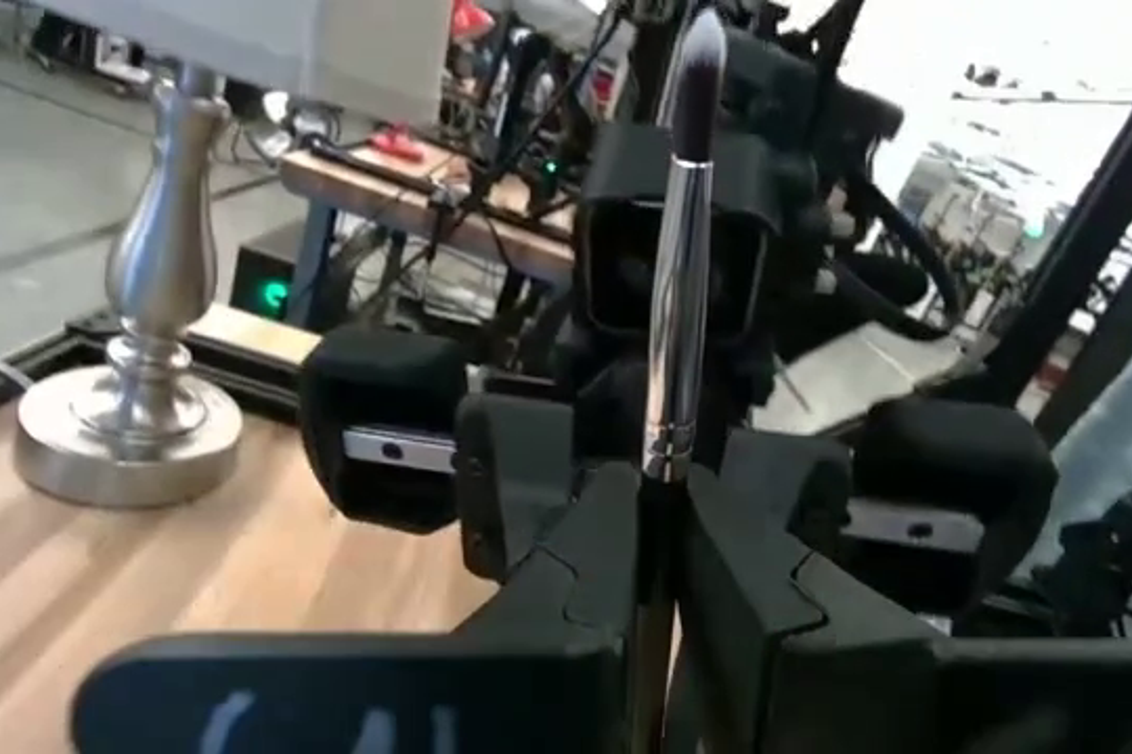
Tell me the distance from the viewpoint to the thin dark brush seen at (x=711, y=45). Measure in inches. 3.3 inches.
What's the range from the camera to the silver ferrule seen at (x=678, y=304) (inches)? 3.7 inches.
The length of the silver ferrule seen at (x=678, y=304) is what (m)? 0.044 metres.
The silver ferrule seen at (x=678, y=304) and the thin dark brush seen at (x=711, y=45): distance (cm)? 3.3 centimetres.
